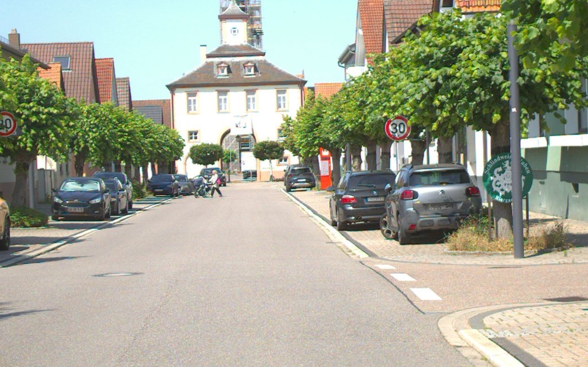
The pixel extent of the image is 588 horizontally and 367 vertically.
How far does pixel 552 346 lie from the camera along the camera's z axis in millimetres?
13847

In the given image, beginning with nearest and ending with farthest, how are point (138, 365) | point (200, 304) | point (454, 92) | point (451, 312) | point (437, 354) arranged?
point (138, 365)
point (437, 354)
point (451, 312)
point (200, 304)
point (454, 92)

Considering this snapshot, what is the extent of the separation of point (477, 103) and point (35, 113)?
20663 millimetres

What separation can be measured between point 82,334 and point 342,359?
312 centimetres

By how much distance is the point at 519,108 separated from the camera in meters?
27.5

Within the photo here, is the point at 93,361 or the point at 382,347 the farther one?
the point at 382,347

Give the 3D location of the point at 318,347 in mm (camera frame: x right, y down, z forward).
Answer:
(216, 1435, 13877)

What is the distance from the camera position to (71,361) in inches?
504

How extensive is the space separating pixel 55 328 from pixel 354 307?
355 cm

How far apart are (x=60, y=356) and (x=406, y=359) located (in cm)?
292

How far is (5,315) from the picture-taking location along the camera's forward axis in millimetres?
17268

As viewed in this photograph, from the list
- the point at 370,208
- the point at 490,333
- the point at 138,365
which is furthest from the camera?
the point at 370,208

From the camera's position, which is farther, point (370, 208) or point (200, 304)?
point (370, 208)

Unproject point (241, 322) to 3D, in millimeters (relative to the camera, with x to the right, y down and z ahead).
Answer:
(-526, 1392, 15900)

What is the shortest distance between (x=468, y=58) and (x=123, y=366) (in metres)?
16.8

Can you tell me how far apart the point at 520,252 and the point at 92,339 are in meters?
14.4

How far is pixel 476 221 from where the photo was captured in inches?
1148

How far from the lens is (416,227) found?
31724 mm

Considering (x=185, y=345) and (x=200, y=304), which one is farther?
(x=200, y=304)

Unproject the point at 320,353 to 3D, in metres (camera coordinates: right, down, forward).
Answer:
(0.22, 1.44, 13.43)

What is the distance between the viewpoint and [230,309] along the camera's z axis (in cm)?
1728

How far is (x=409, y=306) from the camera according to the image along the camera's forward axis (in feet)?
57.7

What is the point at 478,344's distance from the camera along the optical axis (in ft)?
47.7
